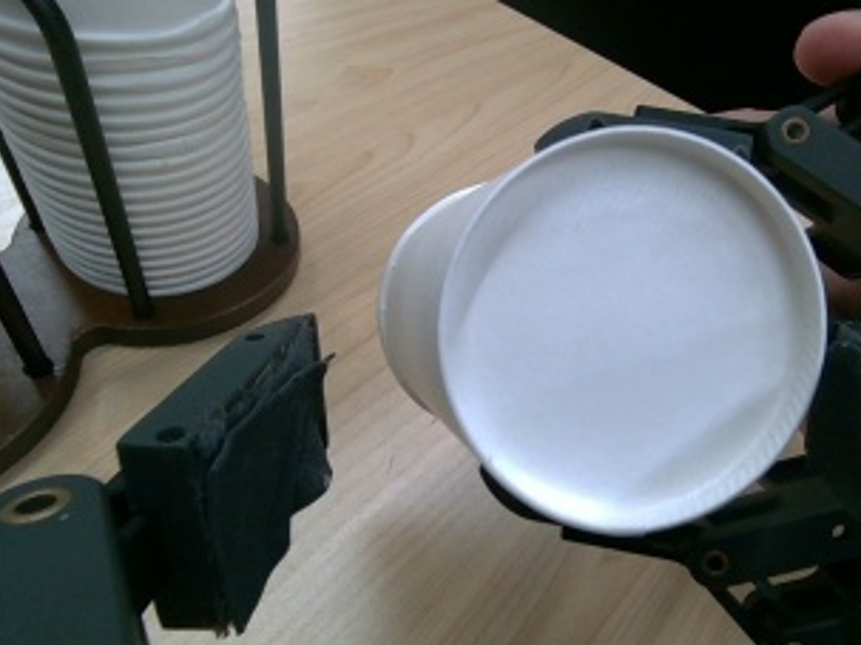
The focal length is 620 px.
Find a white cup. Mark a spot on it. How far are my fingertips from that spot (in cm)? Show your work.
Where the fingertips would meet: pixel (560, 352), depth ≈ 11.2 cm
White cup: pixel (603, 291), depth ≈ 7.9 cm
Ahead = object depth − fingertip depth = 7.9 − 11.2 = -3.3 cm
Right of the fingertips ≈ 0.3 cm
Down from the fingertips ≈ -0.8 cm
Total distance = √(ahead² + right² + down²) = √((-3.3)² + 0.3² + (-0.8)²) = 3.4 cm
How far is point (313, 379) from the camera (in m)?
0.109
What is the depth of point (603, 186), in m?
0.078
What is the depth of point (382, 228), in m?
0.305
